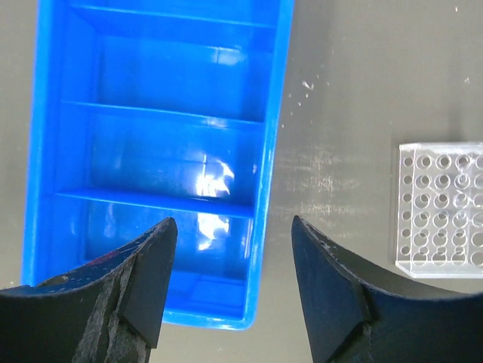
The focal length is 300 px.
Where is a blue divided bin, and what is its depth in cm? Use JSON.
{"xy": [158, 94], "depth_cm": 31.5}
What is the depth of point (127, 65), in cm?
31.3
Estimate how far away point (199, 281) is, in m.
0.310
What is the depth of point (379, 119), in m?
0.313
